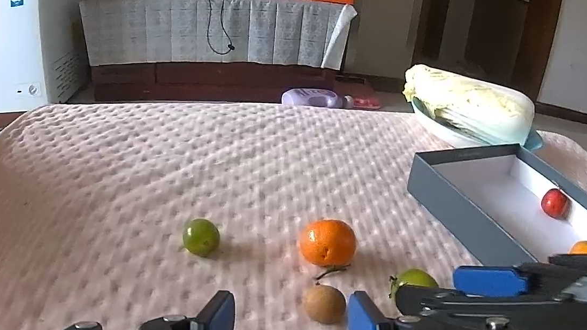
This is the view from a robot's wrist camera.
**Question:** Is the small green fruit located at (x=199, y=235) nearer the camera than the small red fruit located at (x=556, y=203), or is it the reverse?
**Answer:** small green fruit

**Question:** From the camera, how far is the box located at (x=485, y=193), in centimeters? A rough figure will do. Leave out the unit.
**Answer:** 40

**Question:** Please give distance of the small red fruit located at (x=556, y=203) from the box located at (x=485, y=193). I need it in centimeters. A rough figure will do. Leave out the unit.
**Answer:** 8

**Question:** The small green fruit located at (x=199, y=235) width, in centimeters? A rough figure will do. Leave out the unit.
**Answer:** 3

